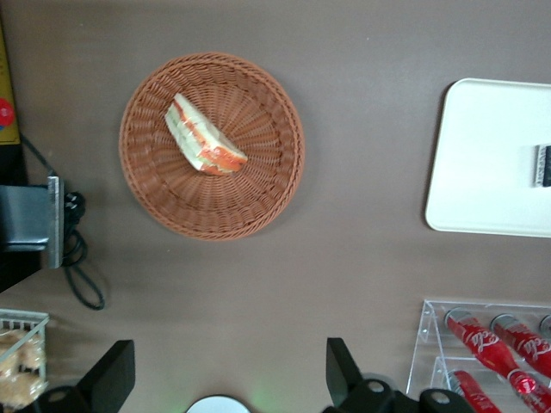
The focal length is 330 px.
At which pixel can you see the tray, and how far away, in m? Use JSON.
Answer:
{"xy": [481, 155], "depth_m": 0.588}

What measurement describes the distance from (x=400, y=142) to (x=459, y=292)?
320 millimetres

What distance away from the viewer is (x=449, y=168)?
0.592 metres

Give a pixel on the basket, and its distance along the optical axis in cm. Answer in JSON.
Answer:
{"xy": [268, 194], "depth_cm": 57.8}

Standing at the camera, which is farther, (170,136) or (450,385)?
(450,385)

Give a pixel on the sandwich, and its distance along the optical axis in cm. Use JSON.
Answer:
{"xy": [204, 138], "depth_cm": 46.6}

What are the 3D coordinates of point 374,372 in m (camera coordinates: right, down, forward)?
(0.202, 0.337, 0.691)

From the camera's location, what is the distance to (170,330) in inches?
26.06

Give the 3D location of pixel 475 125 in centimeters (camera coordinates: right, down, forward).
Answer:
(34.4, -14.9, 57.6)

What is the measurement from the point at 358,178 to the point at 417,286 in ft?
0.813

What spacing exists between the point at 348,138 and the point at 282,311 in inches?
13.75

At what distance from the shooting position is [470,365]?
2.240 ft

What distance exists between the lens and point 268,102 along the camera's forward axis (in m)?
0.538

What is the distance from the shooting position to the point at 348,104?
1.861 feet

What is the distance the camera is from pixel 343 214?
612 millimetres

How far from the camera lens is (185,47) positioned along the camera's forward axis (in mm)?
543

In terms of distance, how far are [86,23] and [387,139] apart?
20.95 inches

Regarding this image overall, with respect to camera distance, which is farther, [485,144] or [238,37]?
[485,144]

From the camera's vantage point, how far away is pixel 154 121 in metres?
0.549

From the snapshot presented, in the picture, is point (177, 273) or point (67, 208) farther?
point (177, 273)
